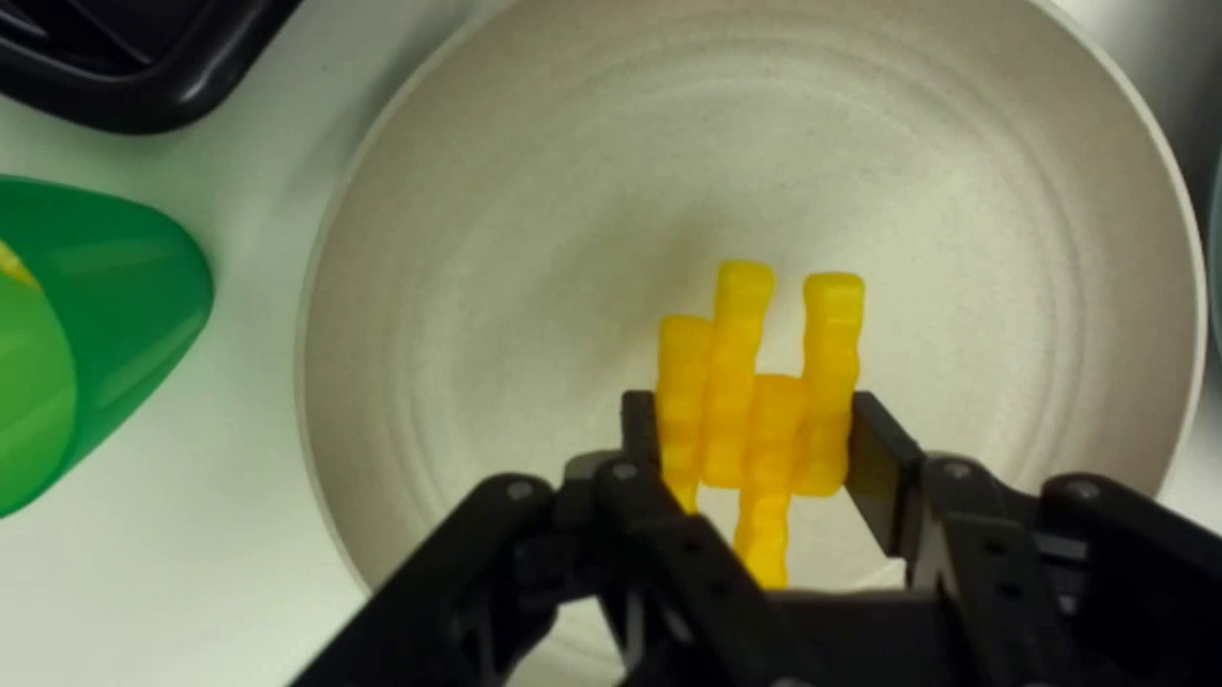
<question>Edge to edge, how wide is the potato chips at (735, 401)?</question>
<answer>1.1 centimetres</answer>
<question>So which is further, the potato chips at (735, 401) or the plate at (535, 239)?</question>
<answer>the plate</answer>
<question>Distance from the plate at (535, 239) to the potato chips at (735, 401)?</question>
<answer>8.4 centimetres</answer>
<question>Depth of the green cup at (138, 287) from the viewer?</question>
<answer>16.6 centimetres</answer>
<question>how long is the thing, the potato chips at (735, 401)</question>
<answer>5.2 centimetres</answer>
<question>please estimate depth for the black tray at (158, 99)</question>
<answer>17.6 centimetres</answer>
